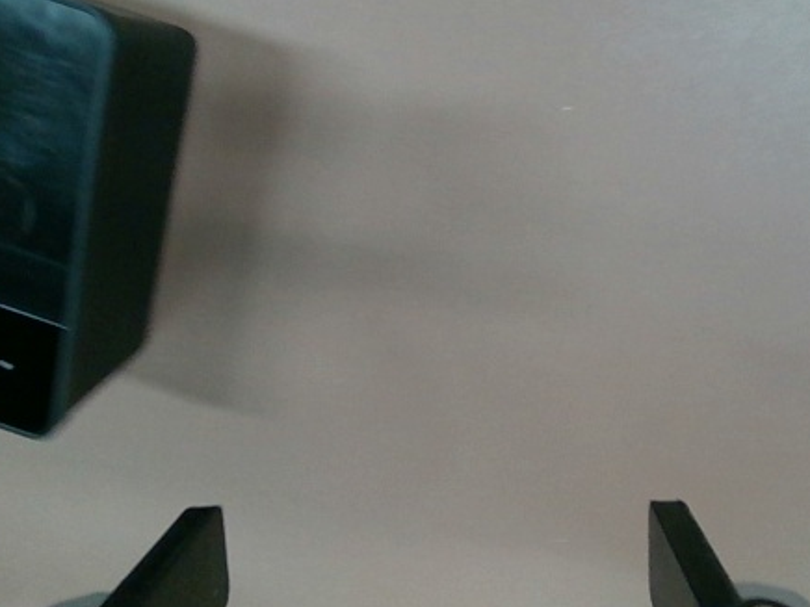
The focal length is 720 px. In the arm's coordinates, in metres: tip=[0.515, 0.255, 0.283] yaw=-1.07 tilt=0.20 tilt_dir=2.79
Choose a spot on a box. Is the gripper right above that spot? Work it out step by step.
Box: pixel (19, 206)
Where the gripper would land: (533, 239)
Gap right in the picture ≈ -0.326 m
Gap up in the picture ≈ 0.021 m
Picture right, in the arm's axes = (cos(yaw), sin(yaw)) = (cos(-1.07), sin(-1.07)) = (0.480, -0.877)
Picture up, in the arm's axes = (-sin(yaw), cos(yaw)) = (0.877, 0.480)
Move = gap right · picture right + gap up · picture up = -0.326 · (0.480, -0.877) + 0.021 · (0.877, 0.480) = (-0.138, 0.296) m
New position = tip + move = (0.515, 0.255) + (-0.138, 0.296) = (0.377, 0.551) m
Length of the move = √((-0.138)² + 0.296²) = 0.327 m
Lined up (within 0.02 m)? 0.327 ≥ 0.02, so no
